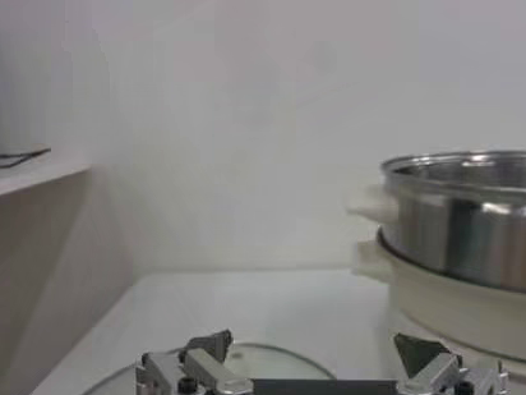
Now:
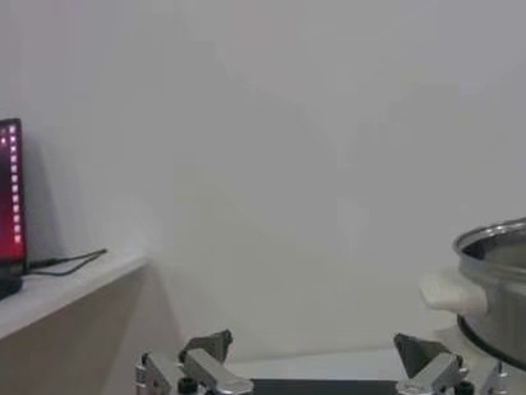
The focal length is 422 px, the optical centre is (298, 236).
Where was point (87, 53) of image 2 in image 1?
out of view
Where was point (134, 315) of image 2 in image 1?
[78, 218]
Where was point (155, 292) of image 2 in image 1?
[100, 197]
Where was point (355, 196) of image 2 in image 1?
[304, 121]
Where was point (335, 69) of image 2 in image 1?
out of view
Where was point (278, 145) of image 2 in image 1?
[234, 61]
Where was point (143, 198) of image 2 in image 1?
[91, 101]
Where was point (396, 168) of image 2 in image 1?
[345, 98]
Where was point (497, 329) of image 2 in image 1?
[403, 234]
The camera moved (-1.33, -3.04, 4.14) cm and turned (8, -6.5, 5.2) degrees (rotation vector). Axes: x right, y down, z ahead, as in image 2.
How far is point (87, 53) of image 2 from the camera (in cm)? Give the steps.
Match in image 1: out of view, so can't triangulate
Depth ≈ 68.8 cm
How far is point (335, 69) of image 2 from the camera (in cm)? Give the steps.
Match in image 1: out of view, so can't triangulate
Depth ≈ 64.9 cm
